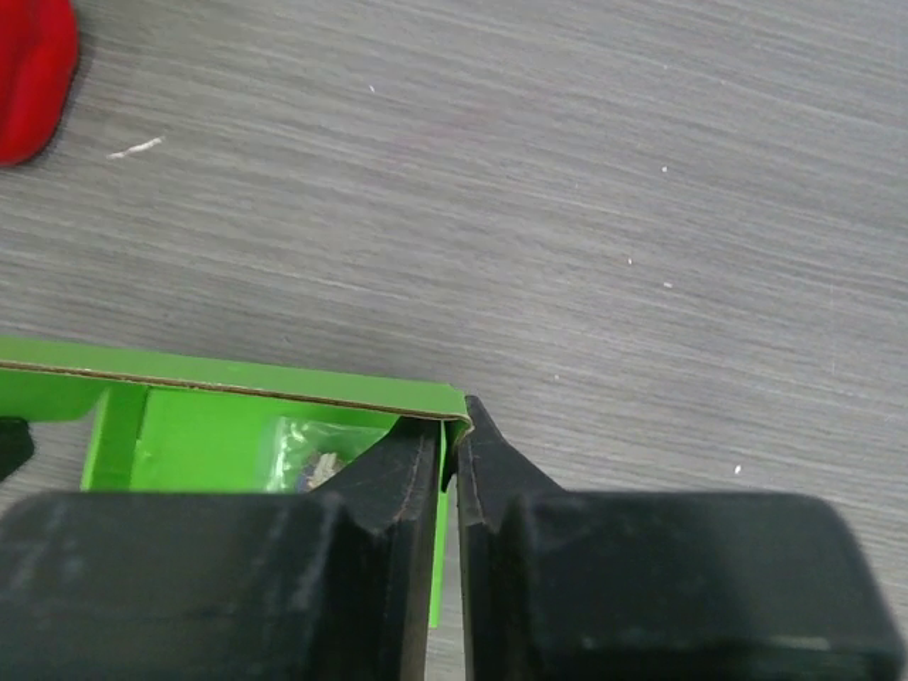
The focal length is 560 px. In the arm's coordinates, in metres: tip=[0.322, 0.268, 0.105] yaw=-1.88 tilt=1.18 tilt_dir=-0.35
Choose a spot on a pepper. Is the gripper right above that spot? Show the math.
Pepper: pixel (39, 31)
Going straight down, the gripper lands at: (428, 445)
Error right in the picture ≈ -0.165 m
Error up in the picture ≈ 0.157 m
Picture right, in the arm's axes = (cos(yaw), sin(yaw)) = (cos(-1.88), sin(-1.88)) = (-0.304, -0.953)
Picture up, in the arm's axes = (-sin(yaw), cos(yaw)) = (0.953, -0.304)
Move = error right · picture right + error up · picture up = -0.165 · (-0.304, -0.953) + 0.157 · (0.953, -0.304) = (0.200, 0.110) m
New position = tip + move = (0.322, 0.268) + (0.200, 0.110) = (0.522, 0.378) m
Length of the move = √(0.200² + 0.110²) = 0.228 m
Lined up (within 0.02 m)? 0.228 ≥ 0.02, so no
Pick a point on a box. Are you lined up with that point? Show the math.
Box: pixel (185, 424)
Going straight down, the gripper lands at: (428, 445)
Error right in the picture ≈ -0.098 m
Error up in the picture ≈ 0.005 m
Picture right, in the arm's axes = (cos(yaw), sin(yaw)) = (cos(-1.88), sin(-1.88)) = (-0.304, -0.953)
Picture up, in the arm's axes = (-sin(yaw), cos(yaw)) = (0.953, -0.304)
Move = error right · picture right + error up · picture up = -0.098 · (-0.304, -0.953) + 0.005 · (0.953, -0.304) = (0.035, 0.092) m
New position = tip + move = (0.322, 0.268) + (0.035, 0.092) = (0.357, 0.360) m
Length of the move = √(0.035² + 0.092²) = 0.098 m
Lined up (within 0.02 m)? 0.098 ≥ 0.02, so no
